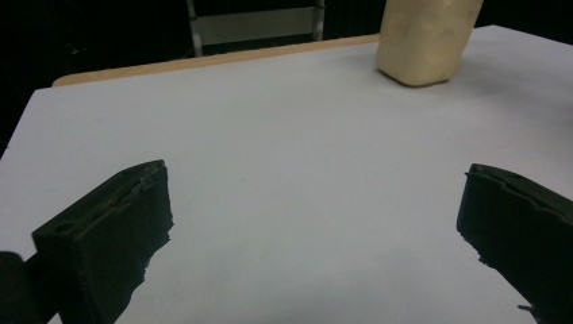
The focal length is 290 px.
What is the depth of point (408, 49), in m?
0.339
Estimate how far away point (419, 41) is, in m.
0.326
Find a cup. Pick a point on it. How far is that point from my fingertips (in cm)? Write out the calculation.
Where the fingertips would meet: at (311, 181), depth ≈ 11.4 cm
Cup: at (425, 41), depth ≈ 32.3 cm
Forward = object depth − fingertip depth = 32.3 − 11.4 = 20.9 cm
Right of the fingertips ≈ 14.4 cm
Down from the fingertips ≈ -14.2 cm
Total distance = √(forward² + right² + down²) = √(20.9² + 14.4² + (-14.2)²) = 29.1 cm
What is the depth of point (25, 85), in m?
1.119
